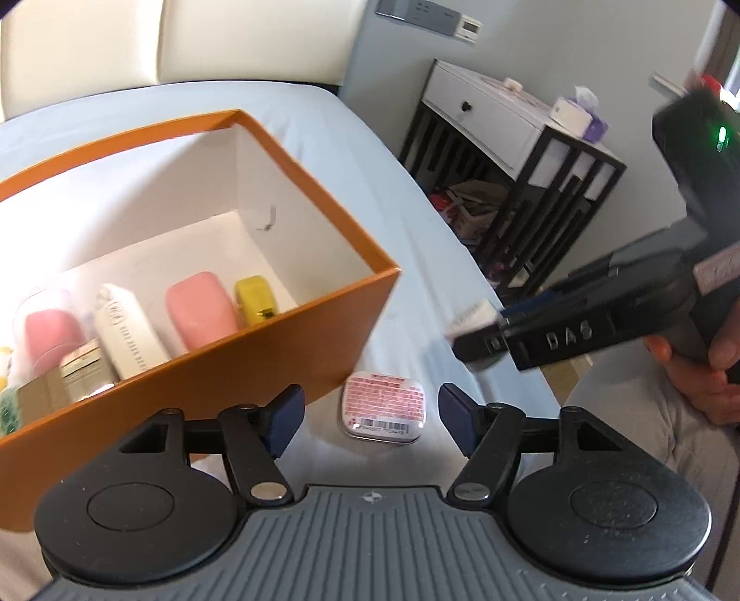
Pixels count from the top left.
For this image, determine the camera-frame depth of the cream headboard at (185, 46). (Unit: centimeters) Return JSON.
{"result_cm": 52.3}
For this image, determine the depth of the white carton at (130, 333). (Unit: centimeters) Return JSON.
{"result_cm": 15.4}
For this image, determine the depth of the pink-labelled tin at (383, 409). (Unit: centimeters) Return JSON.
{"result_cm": 22.6}
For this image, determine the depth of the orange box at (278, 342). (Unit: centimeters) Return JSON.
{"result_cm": 14.0}
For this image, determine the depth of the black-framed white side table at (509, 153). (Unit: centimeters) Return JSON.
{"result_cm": 67.0}
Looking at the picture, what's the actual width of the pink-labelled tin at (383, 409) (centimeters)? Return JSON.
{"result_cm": 6.1}
